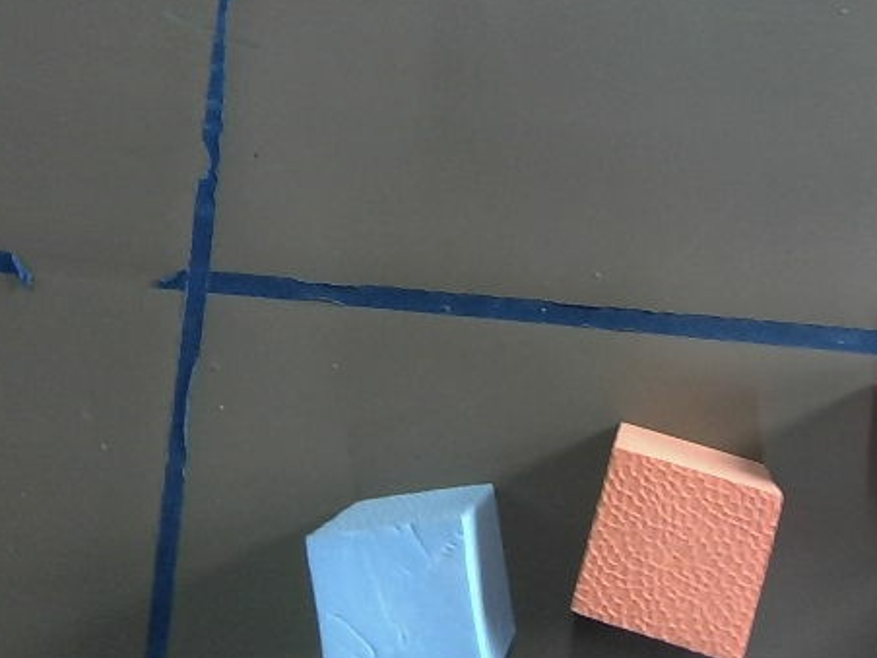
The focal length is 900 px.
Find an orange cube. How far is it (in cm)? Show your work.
Pixel: (687, 517)
Edge pixels: (593, 520), (766, 566)
Size in the image = sqrt((766 - 593)^2 + (566 - 520)^2) = 179 px
Actual size ≈ 6.1 cm
Distance = focal length * actual size / size in the image = 900 * 6.1 / 179 = 30.7 cm
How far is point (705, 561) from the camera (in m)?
0.308
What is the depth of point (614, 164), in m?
0.381
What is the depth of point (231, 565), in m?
0.387
